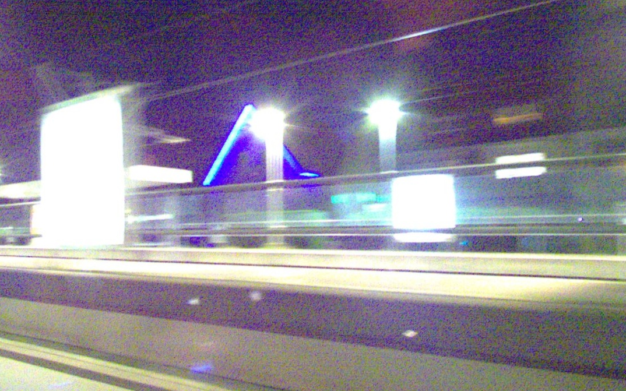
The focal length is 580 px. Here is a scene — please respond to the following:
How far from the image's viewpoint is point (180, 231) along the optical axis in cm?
590

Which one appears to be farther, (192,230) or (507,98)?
(507,98)

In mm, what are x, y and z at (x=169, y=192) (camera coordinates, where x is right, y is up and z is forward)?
(-1508, 38, 5977)

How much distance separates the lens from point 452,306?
4074mm

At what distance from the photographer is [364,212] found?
88.3ft

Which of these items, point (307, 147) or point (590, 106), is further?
point (307, 147)

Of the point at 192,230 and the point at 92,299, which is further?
the point at 92,299

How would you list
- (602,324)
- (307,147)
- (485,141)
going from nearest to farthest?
(602,324), (485,141), (307,147)

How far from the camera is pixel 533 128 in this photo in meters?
34.0

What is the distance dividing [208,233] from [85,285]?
1839 millimetres

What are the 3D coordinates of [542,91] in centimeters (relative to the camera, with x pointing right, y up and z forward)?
(1296, 574, 3586)

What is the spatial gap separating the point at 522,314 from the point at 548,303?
0.54 ft

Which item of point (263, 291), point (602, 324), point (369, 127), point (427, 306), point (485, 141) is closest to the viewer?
point (602, 324)

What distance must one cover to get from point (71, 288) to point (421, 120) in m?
33.0

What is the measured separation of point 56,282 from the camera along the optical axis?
22.2 ft

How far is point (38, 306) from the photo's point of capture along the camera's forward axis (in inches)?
281

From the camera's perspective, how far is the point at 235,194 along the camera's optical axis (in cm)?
560

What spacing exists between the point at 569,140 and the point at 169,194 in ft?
103

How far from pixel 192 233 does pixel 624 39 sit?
385 centimetres

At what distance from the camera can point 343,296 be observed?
458 centimetres

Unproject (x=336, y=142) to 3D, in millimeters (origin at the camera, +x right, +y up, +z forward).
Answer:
(2016, 4758, 55497)

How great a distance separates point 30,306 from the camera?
7270mm

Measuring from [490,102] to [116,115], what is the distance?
32.7 m
